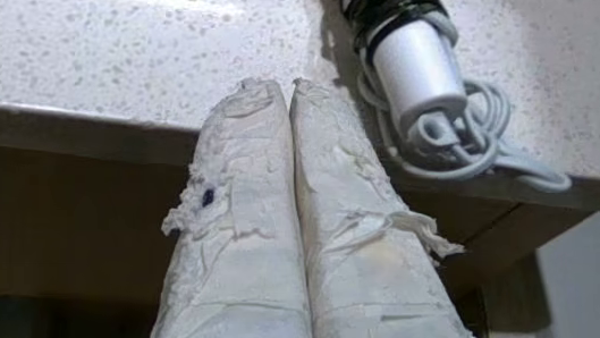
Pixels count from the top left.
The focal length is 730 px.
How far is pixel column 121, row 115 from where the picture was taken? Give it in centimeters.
Its depth is about 34.5 centimeters.
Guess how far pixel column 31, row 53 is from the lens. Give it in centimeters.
About 34.6 centimeters from the camera.
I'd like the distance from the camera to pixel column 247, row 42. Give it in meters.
It's about 0.390 meters away.
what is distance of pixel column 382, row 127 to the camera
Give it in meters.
Maybe 0.376 meters.
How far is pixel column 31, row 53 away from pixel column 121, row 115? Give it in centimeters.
About 5.6 centimeters.
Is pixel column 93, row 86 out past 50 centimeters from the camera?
no
